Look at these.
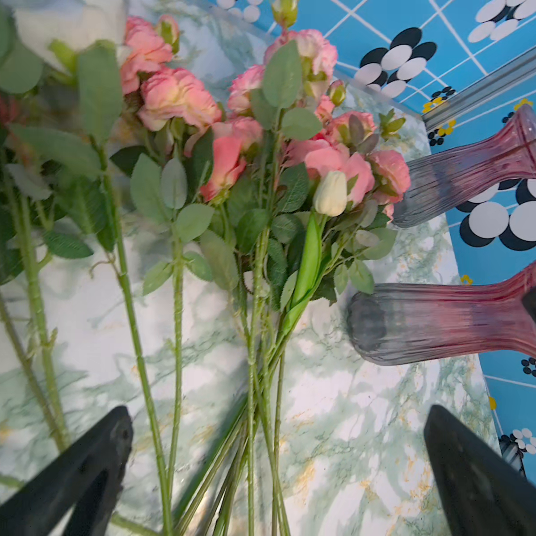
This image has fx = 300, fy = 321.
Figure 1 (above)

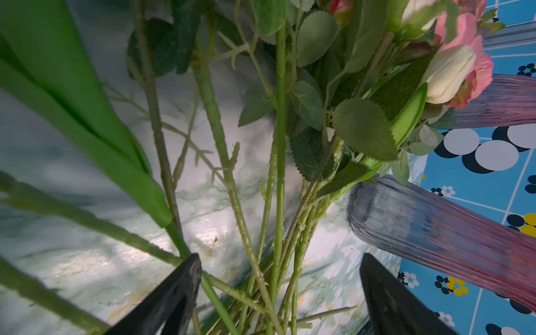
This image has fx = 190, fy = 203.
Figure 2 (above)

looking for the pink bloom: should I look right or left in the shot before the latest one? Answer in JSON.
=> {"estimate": "left"}
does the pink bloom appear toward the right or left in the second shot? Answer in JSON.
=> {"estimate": "right"}
